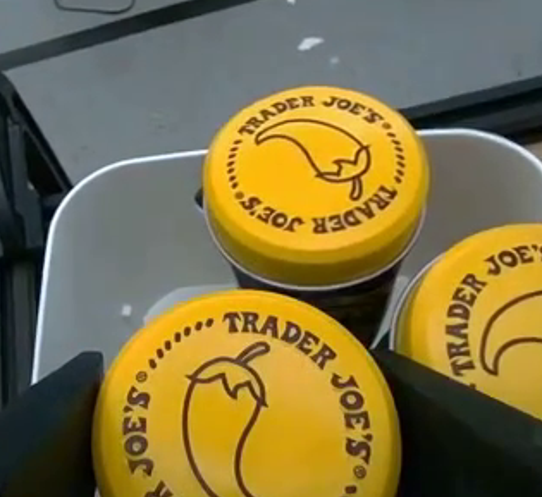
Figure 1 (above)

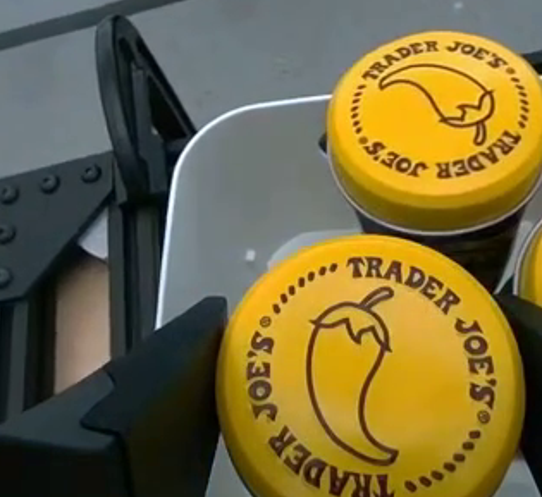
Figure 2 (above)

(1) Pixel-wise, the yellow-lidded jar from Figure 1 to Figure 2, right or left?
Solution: Right.
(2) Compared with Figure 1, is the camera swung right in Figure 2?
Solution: No.
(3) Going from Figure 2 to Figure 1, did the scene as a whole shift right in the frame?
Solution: No.
